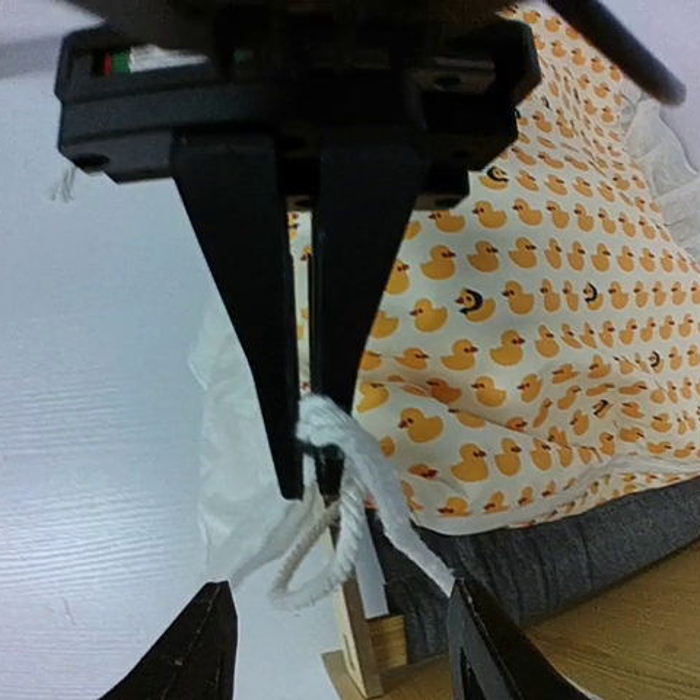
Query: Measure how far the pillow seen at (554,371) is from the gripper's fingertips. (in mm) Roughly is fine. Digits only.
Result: 170
